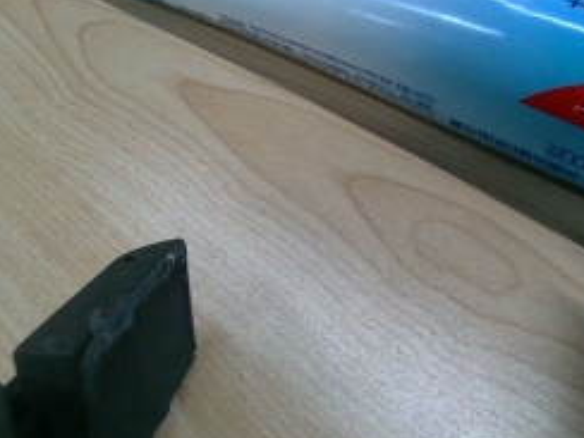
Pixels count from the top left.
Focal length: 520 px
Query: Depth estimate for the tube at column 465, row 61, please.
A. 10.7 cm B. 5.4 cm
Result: A.
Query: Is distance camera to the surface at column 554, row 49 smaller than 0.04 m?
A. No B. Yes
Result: A.
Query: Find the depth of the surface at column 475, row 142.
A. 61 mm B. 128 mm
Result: B.
